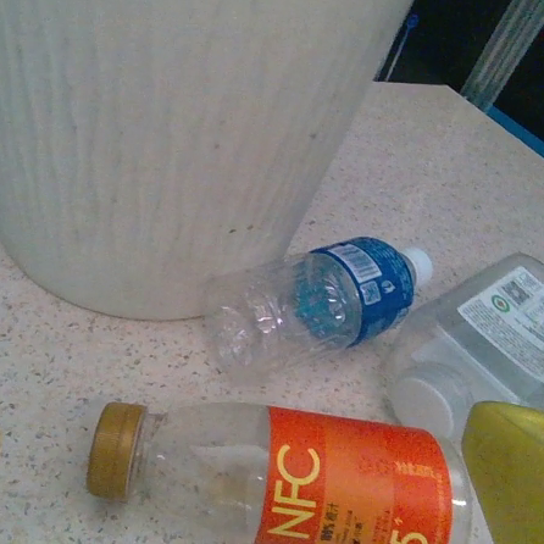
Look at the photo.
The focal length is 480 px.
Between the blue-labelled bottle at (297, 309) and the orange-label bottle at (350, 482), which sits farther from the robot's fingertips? blue-labelled bottle
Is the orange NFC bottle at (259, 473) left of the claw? Nope
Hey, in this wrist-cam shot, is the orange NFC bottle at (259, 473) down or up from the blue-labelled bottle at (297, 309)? down
